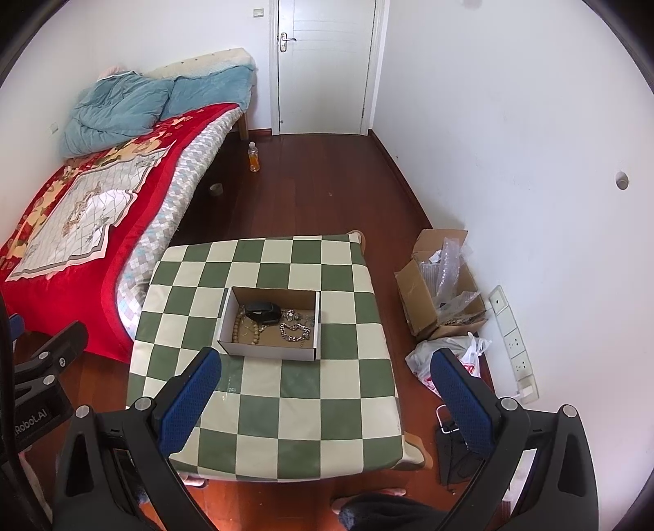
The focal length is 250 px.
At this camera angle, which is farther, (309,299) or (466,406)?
(309,299)

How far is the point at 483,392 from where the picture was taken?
2.75 inches

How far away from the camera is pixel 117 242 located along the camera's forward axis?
55.6 cm

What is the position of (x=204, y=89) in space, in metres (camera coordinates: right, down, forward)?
(-0.945, -1.478, 1.400)

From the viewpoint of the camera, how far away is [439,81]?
2.978 feet

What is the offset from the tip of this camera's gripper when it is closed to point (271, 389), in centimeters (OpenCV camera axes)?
(-10.1, 17.2, 29.8)

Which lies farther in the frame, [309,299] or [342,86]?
[342,86]

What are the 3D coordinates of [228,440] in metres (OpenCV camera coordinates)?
(-0.174, 0.292, 0.359)

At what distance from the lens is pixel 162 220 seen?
2.277ft

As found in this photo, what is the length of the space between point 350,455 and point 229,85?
2217 mm

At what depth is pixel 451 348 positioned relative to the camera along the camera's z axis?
770mm

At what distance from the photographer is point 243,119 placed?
6.095 feet

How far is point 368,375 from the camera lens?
45.3cm

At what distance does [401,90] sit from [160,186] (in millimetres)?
1633

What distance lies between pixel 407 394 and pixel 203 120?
177.3cm

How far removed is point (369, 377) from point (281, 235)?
3.195ft

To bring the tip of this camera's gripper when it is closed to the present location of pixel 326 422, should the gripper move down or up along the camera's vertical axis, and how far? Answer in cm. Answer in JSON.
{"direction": "down", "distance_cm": 22.3}

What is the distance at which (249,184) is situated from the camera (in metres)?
1.567

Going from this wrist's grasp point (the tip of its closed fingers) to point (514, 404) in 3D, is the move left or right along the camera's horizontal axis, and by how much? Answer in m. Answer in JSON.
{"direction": "right", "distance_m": 0.064}

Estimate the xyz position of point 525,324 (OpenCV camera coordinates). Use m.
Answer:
(0.661, 0.156, 0.629)

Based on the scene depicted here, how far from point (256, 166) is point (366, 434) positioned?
5.772ft

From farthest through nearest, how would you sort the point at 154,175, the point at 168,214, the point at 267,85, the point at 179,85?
1. the point at 267,85
2. the point at 179,85
3. the point at 154,175
4. the point at 168,214

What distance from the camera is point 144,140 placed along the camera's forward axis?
1134 mm

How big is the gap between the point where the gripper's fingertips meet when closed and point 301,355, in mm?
331

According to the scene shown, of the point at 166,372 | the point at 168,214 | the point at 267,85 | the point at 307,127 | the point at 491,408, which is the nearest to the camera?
the point at 491,408

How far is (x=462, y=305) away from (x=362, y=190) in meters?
1.032

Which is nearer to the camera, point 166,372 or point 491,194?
point 166,372
